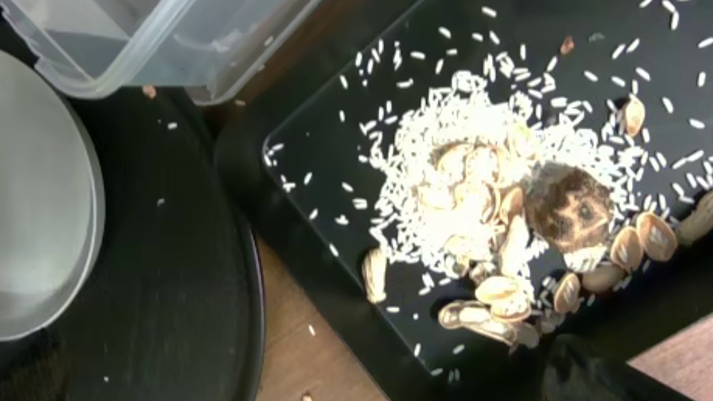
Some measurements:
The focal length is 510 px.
Q: Where along the depth axis is pixel x=541, y=182, counting from the camera? Tell me briefly.
A: Roughly 24.4 cm from the viewpoint.
Q: How far is pixel x=435, y=334 from where the picture was taken? Tell me briefly.
A: Maybe 27.2 cm.
Q: So how far is pixel x=33, y=348 from pixel x=66, y=135? Tell me briefly.
A: About 25.2 cm, straight-line.
Q: Using depth, how far is pixel x=541, y=182 from pixel x=111, y=199? Tell me briefly.
A: It comes to 24.1 cm.
Q: which is nearer, pixel x=111, y=139 or pixel x=33, y=348
Tell me briefly.
A: Pixel x=33, y=348 is closer.
